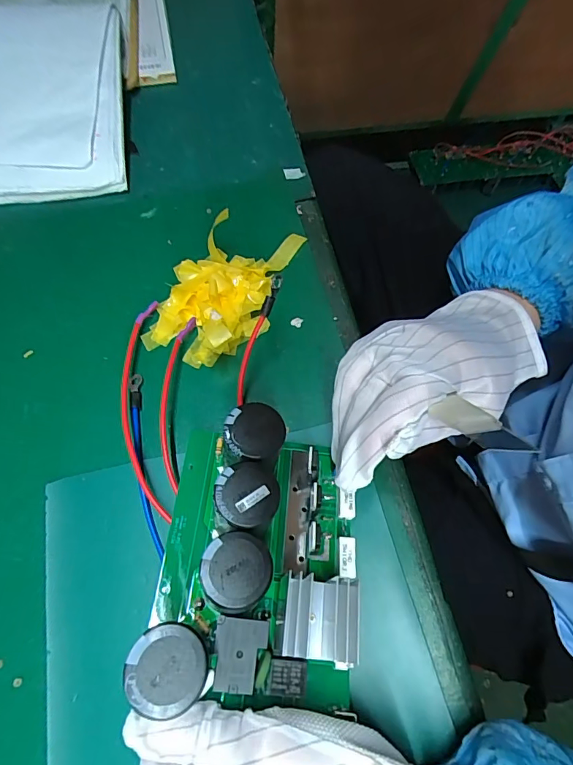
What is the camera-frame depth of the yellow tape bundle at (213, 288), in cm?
34.0
